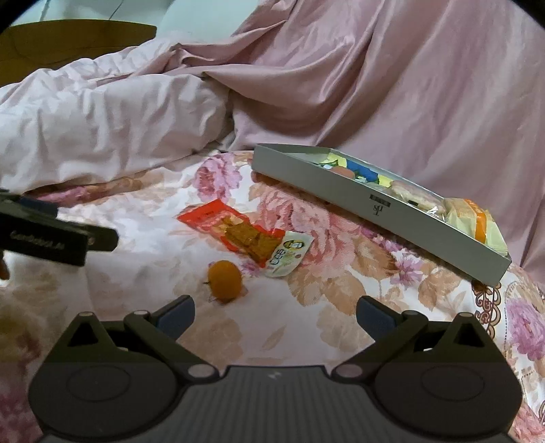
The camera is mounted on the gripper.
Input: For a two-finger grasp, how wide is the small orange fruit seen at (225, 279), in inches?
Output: I'd estimate 1.3 inches.
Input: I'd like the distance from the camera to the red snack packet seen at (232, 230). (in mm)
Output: It's roughly 314 millimetres from the lens.
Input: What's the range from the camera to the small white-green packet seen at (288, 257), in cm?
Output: Somewhere near 28.7 centimetres.
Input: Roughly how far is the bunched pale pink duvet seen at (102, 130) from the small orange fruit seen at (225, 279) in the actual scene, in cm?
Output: roughly 29.6 centimetres
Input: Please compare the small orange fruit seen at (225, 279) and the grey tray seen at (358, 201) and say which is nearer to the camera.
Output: The small orange fruit, by the look of it.
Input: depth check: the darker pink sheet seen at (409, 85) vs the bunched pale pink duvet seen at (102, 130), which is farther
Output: The darker pink sheet is deeper.
